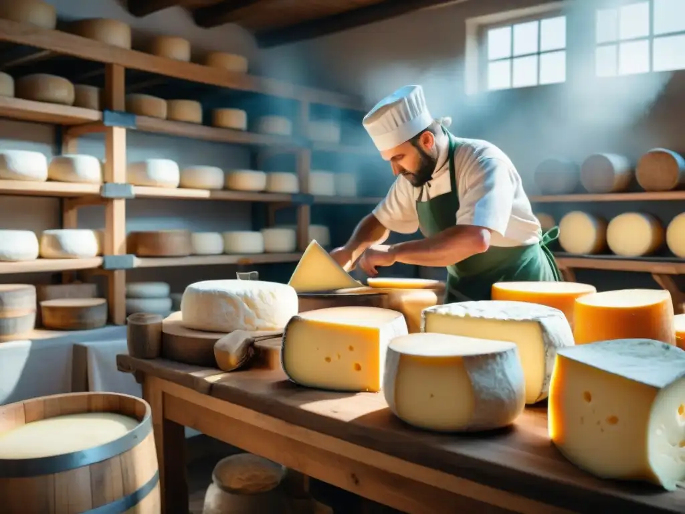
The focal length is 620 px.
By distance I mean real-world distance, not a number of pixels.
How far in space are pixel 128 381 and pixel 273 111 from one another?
2451 mm

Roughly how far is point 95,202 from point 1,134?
67 cm

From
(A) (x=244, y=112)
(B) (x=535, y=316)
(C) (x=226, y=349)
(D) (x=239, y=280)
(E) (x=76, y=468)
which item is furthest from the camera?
(A) (x=244, y=112)

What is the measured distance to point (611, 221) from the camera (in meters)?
3.81

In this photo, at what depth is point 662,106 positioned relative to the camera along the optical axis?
12.3ft

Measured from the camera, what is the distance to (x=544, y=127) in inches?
166

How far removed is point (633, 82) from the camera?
3836 millimetres

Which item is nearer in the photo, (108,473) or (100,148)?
(108,473)

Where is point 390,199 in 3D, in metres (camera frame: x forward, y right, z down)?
(2.53, 0.20, -0.24)

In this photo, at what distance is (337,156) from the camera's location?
521 cm

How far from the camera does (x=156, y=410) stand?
151 centimetres

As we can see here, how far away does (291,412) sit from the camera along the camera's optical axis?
113 centimetres

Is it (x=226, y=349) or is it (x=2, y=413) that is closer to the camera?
(x=2, y=413)

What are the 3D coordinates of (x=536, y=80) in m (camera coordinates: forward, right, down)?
(4.38, 1.38, -1.25)

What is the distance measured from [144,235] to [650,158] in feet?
9.60

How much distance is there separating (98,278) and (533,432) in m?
3.57

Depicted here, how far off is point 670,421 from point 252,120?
394 centimetres

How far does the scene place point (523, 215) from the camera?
2.20 m

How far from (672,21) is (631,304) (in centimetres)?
340

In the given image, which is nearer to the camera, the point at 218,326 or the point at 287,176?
the point at 218,326

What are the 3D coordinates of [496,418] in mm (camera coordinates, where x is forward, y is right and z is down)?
(985, 246, 258)

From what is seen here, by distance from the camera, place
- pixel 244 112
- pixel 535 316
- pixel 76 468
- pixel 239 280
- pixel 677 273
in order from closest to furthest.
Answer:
pixel 76 468
pixel 535 316
pixel 239 280
pixel 677 273
pixel 244 112

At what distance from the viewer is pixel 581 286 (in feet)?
4.80
